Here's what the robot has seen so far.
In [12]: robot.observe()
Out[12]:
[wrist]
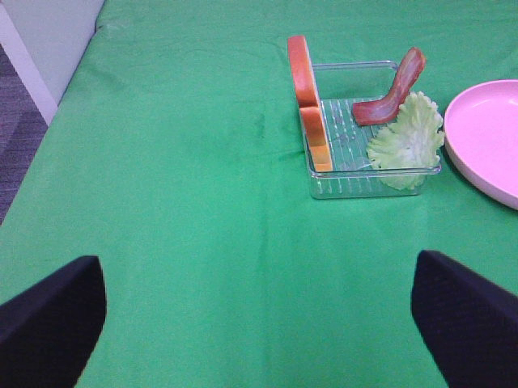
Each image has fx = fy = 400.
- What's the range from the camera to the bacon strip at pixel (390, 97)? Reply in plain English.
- Around 52.1 centimeters.
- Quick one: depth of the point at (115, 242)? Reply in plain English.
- Depth: 41.1 centimeters.
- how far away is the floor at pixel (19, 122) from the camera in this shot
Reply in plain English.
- It's about 140.4 centimeters away.
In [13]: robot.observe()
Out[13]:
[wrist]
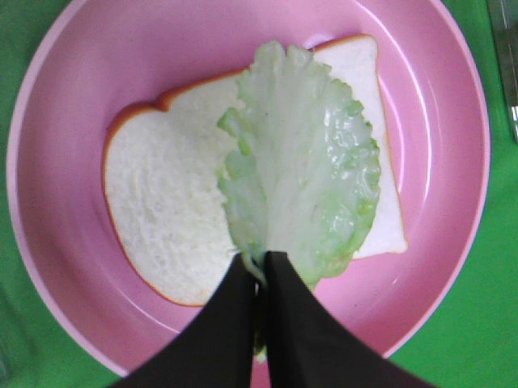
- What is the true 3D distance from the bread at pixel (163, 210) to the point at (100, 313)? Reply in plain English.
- roughly 5.1 centimeters
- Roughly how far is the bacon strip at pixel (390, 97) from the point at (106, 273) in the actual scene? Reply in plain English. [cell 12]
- Straight line: 39.7 centimeters.
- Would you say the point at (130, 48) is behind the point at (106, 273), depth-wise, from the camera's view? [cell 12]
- yes
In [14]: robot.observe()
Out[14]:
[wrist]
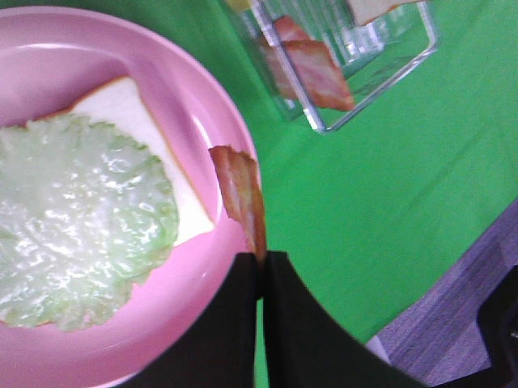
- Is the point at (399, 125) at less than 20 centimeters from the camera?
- no
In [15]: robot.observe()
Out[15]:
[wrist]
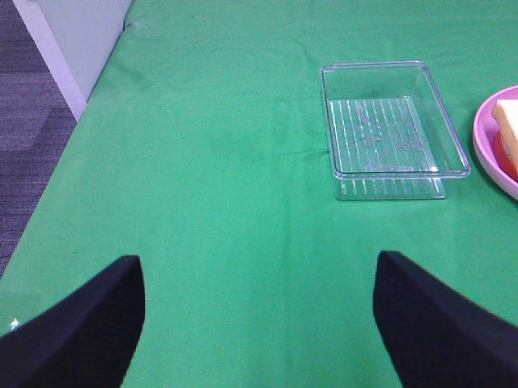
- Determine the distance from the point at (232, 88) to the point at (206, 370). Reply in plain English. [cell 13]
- Somewhere around 11.8 centimeters.
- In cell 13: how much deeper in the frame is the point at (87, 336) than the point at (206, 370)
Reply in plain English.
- The point at (87, 336) is farther by 9.6 centimeters.
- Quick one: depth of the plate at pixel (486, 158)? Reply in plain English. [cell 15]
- That's 43.1 centimeters.
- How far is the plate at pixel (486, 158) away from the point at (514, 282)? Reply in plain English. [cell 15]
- It's about 13.3 centimeters.
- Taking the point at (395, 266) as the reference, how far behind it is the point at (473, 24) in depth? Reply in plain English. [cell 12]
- That's about 28.1 centimeters.
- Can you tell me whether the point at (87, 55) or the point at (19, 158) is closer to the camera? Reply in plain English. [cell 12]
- That's the point at (87, 55).
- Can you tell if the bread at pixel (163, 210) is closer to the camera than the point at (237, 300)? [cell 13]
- no
